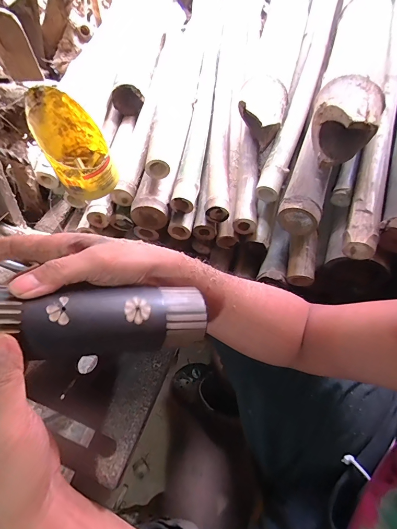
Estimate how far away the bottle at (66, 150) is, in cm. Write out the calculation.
Endpoints: (37, 85), (105, 196)
Actual size ≈ 19.7 cm
Size in pixels = √((105 - 37)² + (196 - 85)²) = 130 px
Focal length ≈ 300 px
Depth = focal length · actual size / size in pixels = 300 · 19.7 / 130 = 45.5 cm
